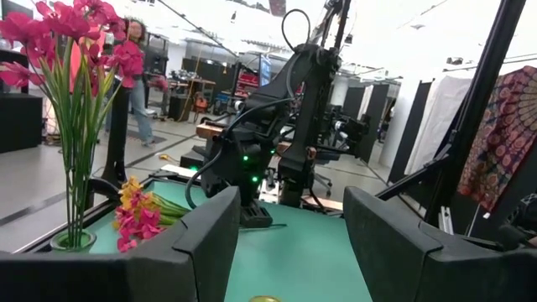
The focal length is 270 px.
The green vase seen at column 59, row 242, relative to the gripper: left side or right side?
left
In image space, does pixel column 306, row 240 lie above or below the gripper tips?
below
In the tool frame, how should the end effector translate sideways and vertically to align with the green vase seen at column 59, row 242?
21.9 centimetres to the left, then 11.8 centimetres down
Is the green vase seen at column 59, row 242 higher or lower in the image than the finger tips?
lower
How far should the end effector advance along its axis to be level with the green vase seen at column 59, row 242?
12.2 centimetres
